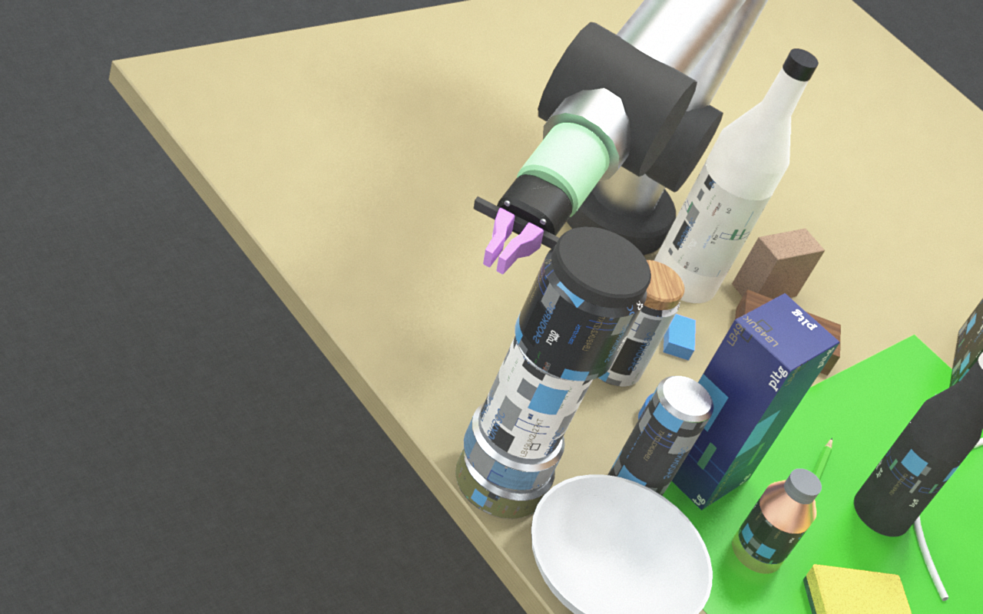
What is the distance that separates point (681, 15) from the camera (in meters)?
1.381

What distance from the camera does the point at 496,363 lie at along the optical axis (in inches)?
59.12

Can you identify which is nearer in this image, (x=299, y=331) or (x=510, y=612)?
(x=510, y=612)

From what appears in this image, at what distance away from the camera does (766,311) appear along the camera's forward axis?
1.364 m

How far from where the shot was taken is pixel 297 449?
85.18 inches

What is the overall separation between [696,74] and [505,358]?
443 mm

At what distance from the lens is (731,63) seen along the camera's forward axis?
1.592 meters

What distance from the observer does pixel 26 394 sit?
6.843 feet

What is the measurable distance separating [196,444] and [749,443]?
964 millimetres

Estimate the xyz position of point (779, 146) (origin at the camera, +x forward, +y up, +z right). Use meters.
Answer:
(1.535, 0.159, 0.286)

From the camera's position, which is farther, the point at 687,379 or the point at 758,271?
the point at 758,271

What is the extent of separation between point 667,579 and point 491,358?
0.284 metres

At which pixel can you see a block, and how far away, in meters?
[680,338], 1.590 meters

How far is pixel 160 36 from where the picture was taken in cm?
273.8

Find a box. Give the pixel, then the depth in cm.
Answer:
[779, 264], 164.9 cm

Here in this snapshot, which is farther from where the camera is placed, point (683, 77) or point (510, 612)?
point (510, 612)

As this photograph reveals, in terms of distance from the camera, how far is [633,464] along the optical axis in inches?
54.49

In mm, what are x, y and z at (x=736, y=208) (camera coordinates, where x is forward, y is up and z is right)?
(1571, 100, 249)

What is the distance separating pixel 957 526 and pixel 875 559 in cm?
12.1
